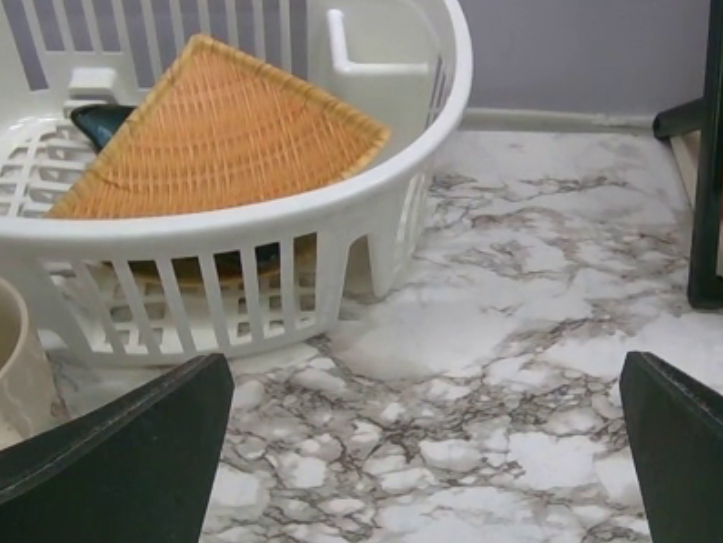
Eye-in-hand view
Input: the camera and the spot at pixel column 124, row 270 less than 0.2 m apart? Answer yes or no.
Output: No.
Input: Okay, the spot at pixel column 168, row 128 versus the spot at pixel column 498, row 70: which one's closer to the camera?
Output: The spot at pixel column 168, row 128.
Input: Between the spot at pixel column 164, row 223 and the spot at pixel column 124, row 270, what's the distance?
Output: 0.049 m.
